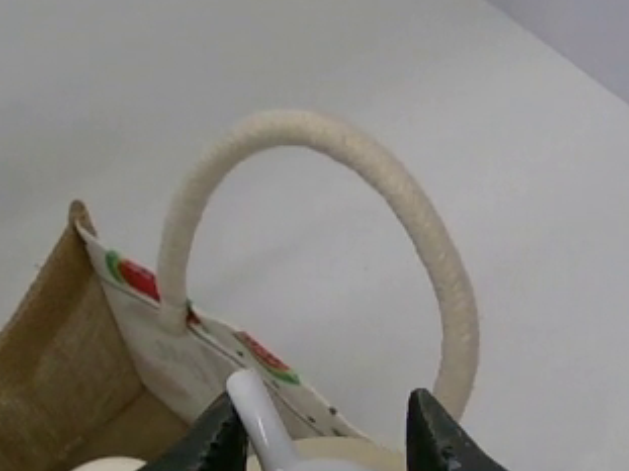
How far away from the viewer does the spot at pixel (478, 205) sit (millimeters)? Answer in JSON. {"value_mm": 527}
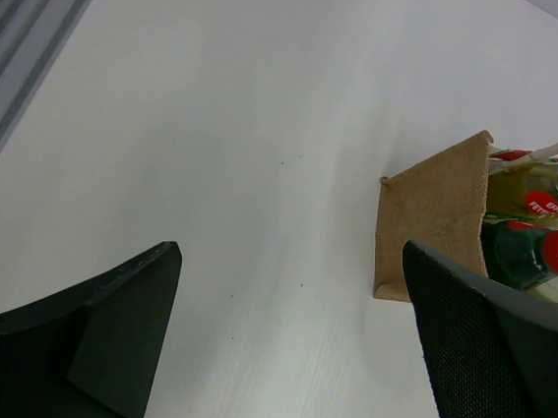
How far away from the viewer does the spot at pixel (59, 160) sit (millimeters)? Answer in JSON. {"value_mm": 364}
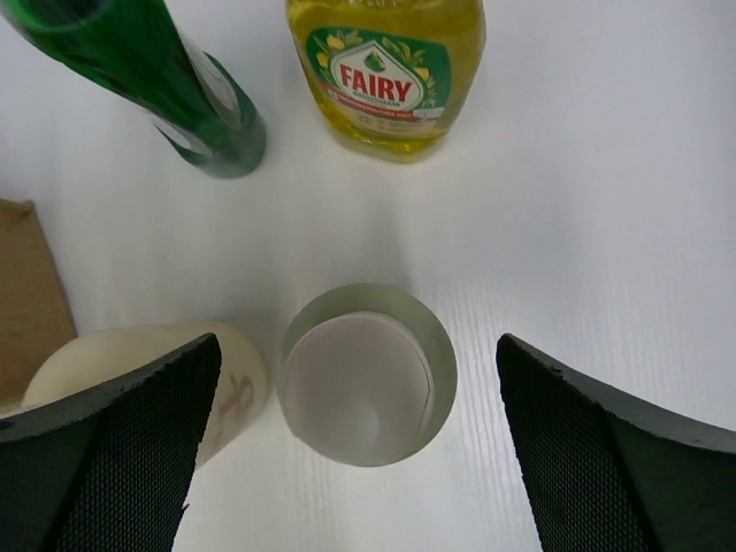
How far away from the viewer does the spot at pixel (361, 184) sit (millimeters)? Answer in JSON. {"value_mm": 297}
